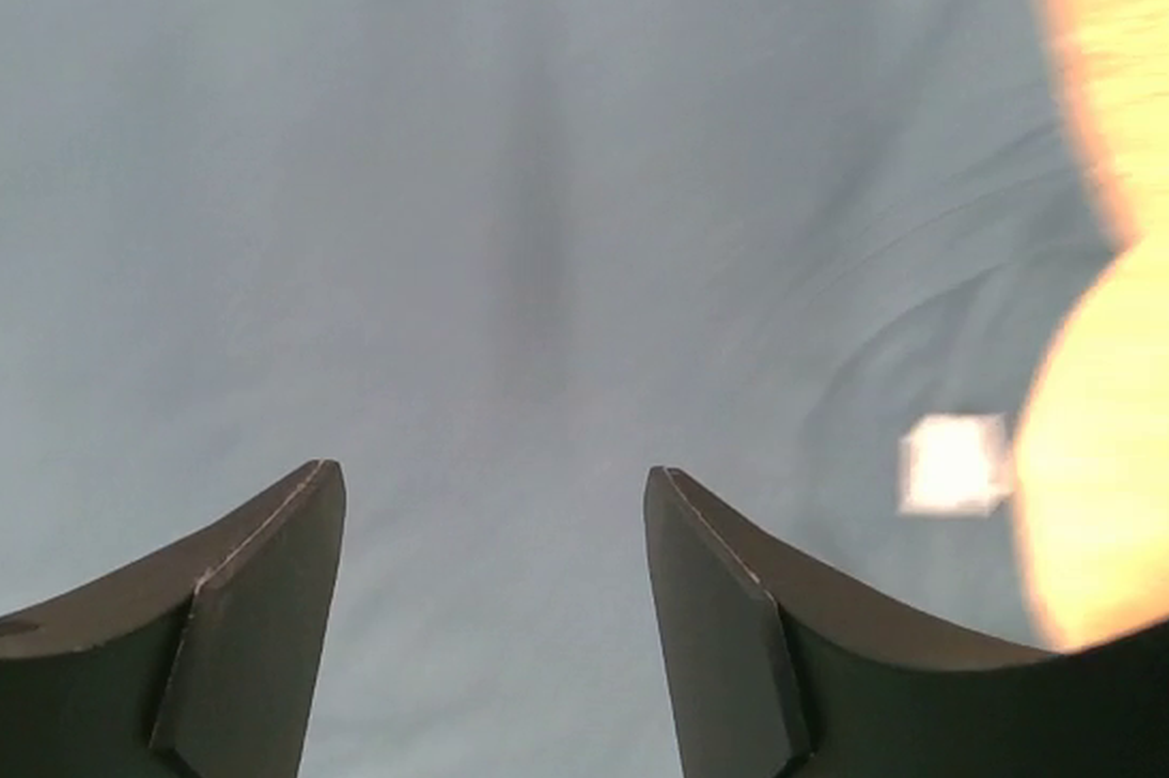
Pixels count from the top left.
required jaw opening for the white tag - 3.3 cm
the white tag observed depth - 27.2 cm
